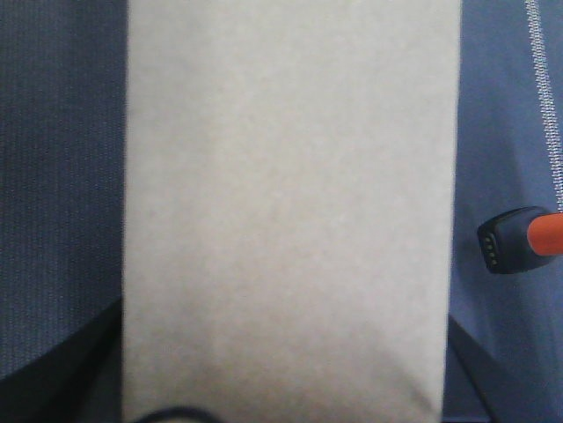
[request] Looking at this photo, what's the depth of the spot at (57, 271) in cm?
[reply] About 18.8 cm from the camera.
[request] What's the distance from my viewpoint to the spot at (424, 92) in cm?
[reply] 6.9 cm.
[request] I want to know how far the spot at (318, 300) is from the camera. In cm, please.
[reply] About 6.8 cm from the camera.
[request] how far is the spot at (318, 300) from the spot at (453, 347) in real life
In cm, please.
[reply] About 3.1 cm apart.
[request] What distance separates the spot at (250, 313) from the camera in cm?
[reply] 6.8 cm, roughly.
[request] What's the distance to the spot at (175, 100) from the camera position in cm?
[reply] Its depth is about 6.9 cm.
